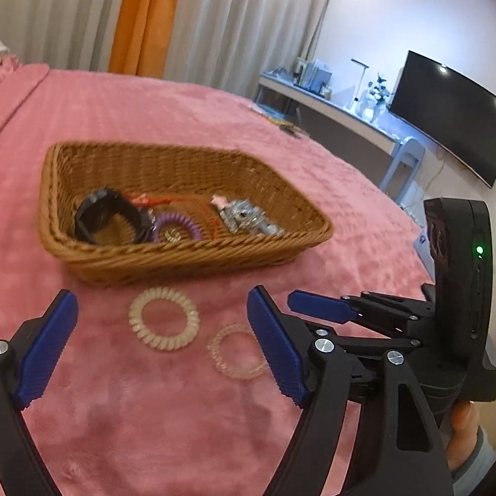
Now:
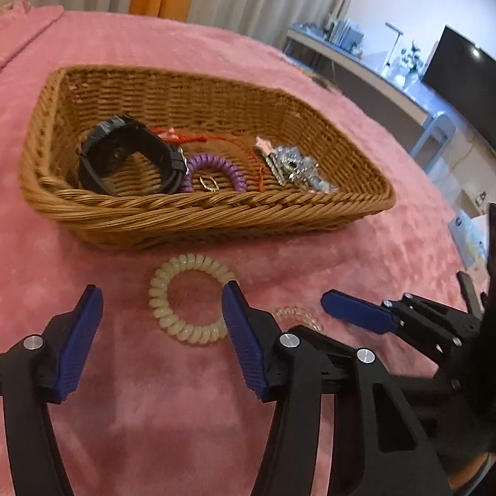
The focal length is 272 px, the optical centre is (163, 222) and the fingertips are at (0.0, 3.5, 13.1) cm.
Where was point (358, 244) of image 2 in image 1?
[305, 273]
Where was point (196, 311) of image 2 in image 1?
[164, 326]
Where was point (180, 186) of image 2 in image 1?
[148, 239]
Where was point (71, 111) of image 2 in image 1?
[65, 180]
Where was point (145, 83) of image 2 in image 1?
[122, 155]
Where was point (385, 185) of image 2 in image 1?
[324, 222]
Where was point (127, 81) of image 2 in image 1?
[108, 154]
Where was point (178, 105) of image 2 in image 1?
[149, 172]
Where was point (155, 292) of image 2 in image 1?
[133, 313]
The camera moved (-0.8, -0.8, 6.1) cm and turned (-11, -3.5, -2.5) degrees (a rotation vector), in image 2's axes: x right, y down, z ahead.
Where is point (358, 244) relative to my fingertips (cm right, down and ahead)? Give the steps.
In image 1: (305, 273)
Lens distortion: too large to triangulate
Depth by eye ~ 21.1 cm
Right of the camera ~ 18.7 cm
Down from the camera ~ 2.0 cm
From the fingertips = (right, down, depth) - fingertips = (18.7, 2.0, 21.1) - (0.0, 3.5, 13.1) = (18.7, -1.5, 8.0) cm
Is that point where the fingertips would close? no
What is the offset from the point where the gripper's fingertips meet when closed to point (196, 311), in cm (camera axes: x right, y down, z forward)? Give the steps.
In image 1: (164, 326)
Lens distortion: too large to triangulate
Depth by eye ~ 14.3 cm
Right of the camera ~ 1.8 cm
Down from the camera ~ 4.9 cm
From the fingertips = (right, down, depth) - fingertips = (1.8, 4.9, 14.3) - (0.0, 3.5, 13.1) = (1.8, 1.4, 1.2) cm
Is that point where the fingertips would close? maybe
